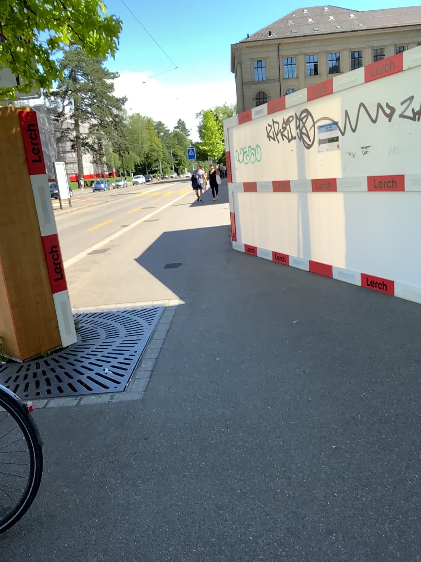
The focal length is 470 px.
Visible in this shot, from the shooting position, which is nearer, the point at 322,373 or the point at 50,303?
the point at 322,373

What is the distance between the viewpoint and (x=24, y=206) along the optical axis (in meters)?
3.78

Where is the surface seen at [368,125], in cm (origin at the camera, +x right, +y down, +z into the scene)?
(148, -145, 442)

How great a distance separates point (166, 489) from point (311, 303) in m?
2.75

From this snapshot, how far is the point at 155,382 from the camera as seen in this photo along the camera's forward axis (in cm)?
319

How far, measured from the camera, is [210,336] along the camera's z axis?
155 inches

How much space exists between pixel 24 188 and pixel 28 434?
2423 mm

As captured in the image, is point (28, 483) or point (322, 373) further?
point (322, 373)

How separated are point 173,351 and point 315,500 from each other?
1.95 metres

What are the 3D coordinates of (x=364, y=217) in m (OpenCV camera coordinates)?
(1.54, -0.62, 4.73)

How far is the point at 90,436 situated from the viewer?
103 inches

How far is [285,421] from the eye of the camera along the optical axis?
253cm

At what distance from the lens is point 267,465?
2.19 metres

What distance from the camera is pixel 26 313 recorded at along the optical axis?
3.94 m

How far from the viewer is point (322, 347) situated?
3.46 metres

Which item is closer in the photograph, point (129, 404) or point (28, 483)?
point (28, 483)

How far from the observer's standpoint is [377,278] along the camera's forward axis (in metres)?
4.65

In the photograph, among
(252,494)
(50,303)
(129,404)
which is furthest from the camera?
(50,303)

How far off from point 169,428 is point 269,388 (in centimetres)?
69

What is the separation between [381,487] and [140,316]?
10.6 ft

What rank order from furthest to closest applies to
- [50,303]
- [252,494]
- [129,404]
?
[50,303], [129,404], [252,494]

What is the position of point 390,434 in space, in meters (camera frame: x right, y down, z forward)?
(0.88, 0.77, 2.32)

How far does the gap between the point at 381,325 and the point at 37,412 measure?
2644 millimetres
